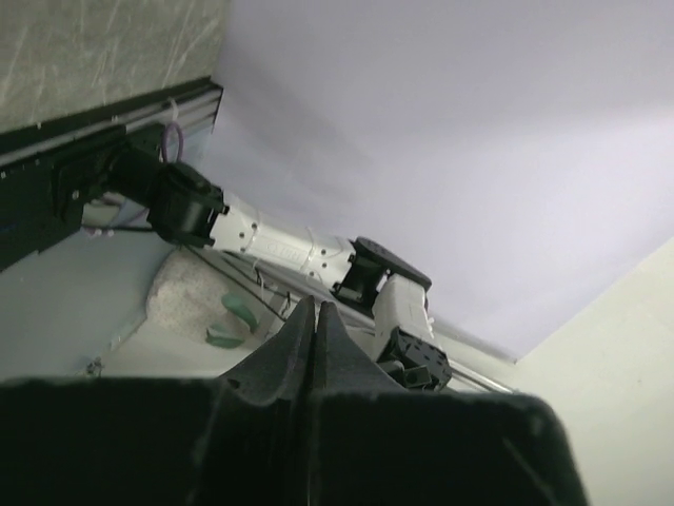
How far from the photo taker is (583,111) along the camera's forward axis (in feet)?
2.161

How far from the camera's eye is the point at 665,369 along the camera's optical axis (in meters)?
0.932

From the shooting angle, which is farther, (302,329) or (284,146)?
(284,146)

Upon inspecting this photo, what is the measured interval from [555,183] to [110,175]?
2.331ft

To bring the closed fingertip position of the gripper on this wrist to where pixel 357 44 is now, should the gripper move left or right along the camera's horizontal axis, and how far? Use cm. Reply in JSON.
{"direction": "right", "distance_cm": 4.1}

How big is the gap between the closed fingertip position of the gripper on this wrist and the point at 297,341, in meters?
0.051

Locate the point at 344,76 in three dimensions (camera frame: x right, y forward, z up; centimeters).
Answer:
(1.5, 68.6, 29.9)

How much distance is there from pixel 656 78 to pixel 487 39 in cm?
26.2

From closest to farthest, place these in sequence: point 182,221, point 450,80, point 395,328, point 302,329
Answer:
1. point 302,329
2. point 395,328
3. point 182,221
4. point 450,80

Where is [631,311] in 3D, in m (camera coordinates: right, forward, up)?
(0.627, 0.865, -0.118)

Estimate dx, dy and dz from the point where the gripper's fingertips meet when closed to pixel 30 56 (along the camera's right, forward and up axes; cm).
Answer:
(-24.5, 18.5, 18.1)

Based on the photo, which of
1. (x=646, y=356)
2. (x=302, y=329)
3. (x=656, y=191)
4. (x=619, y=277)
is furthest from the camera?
(x=646, y=356)

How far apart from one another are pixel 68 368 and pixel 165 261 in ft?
0.902

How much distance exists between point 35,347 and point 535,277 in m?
0.886

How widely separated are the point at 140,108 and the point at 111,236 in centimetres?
20.3

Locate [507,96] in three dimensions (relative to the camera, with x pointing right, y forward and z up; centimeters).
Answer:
(27.8, 66.3, 25.8)

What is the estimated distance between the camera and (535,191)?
749 millimetres

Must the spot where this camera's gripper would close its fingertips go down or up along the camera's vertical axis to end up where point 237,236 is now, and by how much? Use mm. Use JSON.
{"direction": "up", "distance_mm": 41}

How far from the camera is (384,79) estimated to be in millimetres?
679

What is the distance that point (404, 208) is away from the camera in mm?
808

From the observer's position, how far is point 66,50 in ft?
1.200

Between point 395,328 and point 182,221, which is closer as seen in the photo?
point 395,328

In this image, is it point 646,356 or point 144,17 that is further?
point 646,356

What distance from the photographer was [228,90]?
0.731 m

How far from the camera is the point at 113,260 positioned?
0.669m

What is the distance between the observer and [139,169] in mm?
500

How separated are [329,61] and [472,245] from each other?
44.2cm
